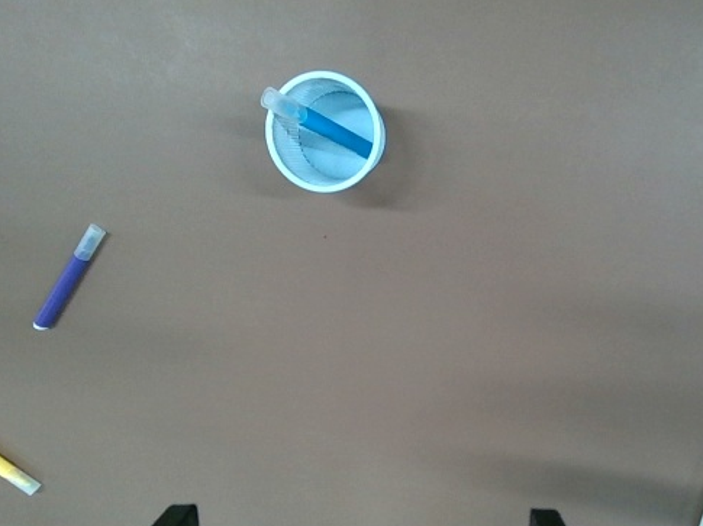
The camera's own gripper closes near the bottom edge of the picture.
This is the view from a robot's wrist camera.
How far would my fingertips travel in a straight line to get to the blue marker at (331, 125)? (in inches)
14.6 in
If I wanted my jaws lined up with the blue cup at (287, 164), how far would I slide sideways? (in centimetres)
Left: 8.2 cm
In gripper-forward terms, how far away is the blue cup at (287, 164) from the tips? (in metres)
0.310 m
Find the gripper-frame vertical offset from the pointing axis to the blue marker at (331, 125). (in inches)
Up: 7.2 in
